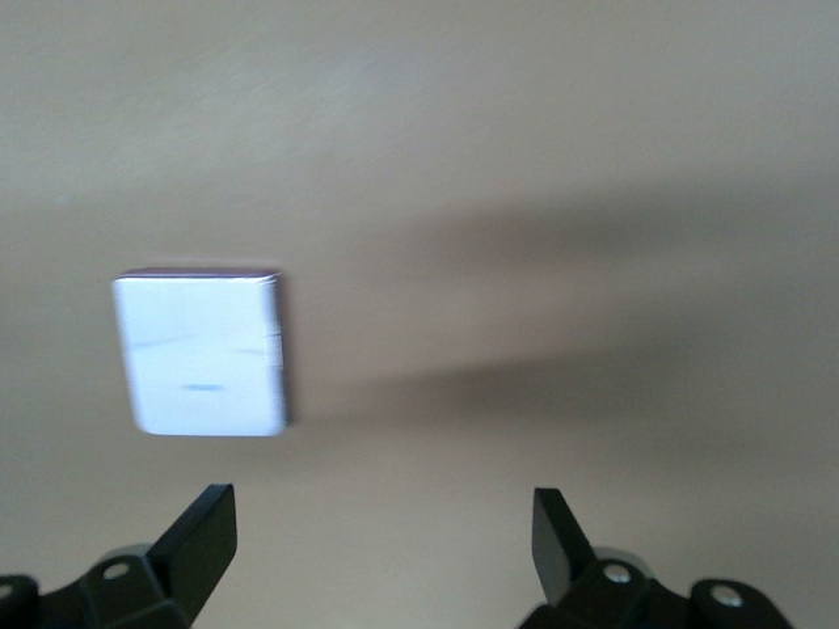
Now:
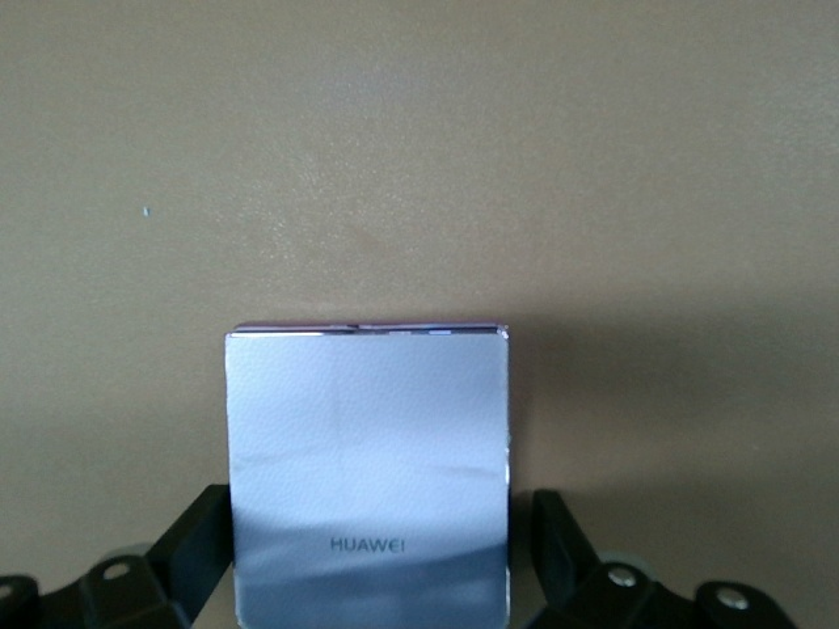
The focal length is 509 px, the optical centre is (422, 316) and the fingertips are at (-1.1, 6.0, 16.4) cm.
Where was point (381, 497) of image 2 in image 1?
[206, 364]
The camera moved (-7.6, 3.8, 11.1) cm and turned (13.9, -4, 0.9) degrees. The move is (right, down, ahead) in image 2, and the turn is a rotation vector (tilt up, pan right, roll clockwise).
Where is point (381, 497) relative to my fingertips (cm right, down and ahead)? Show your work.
Match in image 1: (206, 364)
Lens distortion: small
Corrected for the turn = (206, 364) rotated by (-13.9, 4, -0.9) degrees = (238, 494)
Disparity in x = 238 - 381 = -143 px
Pixels from centre = 238 - 422 = -184 px
Depth = (focal length * move right - pixels from centre * move ahead) / disparity = (509 * (-7.6) - (-184) * 11.1) / (-143) = (-3868.4 - (-2042.4)) / (-143) = -1826 / (-143) = 12.8 cm
Right of the camera = (x - centre x) * depth / focal length = (381 - 422) * 12.8 / 509 = -1.0 cm
Down from the camera = (y - centre y) * depth / focal length = (497 - 316) * 12.8 / 509 = 4.6 cm
From the fingertips = (right, down, depth) - fingertips = (-1.0, 4.6, 12.8) - (-1.1, 6.0, 16.4) = (0.1, -1.4, -3.6) cm
Between the fingers? maybe
